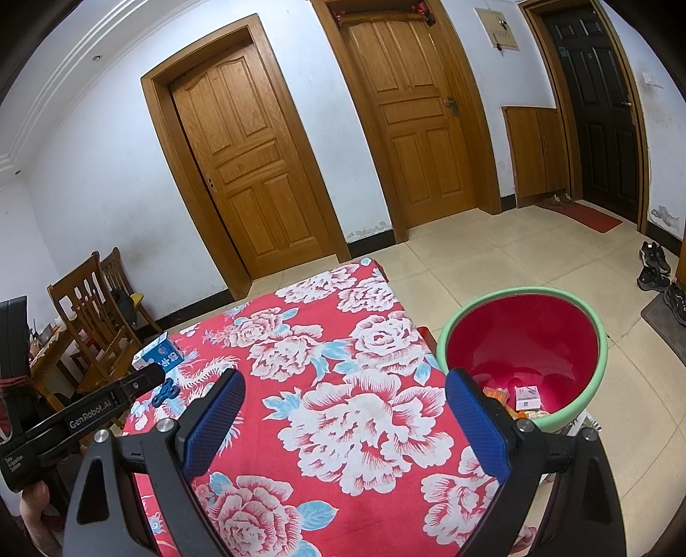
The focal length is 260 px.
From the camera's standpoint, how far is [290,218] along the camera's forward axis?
1960 mm

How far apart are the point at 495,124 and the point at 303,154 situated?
1.495m

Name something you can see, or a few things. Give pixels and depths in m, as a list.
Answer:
- carton [160,354]: 0.439 m

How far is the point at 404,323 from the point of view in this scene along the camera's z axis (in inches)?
14.08

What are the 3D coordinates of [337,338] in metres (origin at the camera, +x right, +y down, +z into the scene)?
(-0.010, 0.059, 0.380)

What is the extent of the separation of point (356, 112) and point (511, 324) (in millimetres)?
1627

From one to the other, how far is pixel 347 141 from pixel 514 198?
1.474 meters

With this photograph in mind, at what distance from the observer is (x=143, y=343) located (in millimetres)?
2012

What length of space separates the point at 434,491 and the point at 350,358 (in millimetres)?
202

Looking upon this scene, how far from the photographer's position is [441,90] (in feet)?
4.929

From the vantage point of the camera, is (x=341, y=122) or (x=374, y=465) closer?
(x=374, y=465)

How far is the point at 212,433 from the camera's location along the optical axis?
7.9cm

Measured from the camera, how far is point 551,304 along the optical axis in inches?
12.69

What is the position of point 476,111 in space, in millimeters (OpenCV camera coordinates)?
(982, -1383, 1400)

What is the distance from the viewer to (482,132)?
1.489 meters

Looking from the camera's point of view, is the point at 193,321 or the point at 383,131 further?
the point at 193,321

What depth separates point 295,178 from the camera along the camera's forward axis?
177.2cm

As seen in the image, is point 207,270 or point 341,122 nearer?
point 341,122
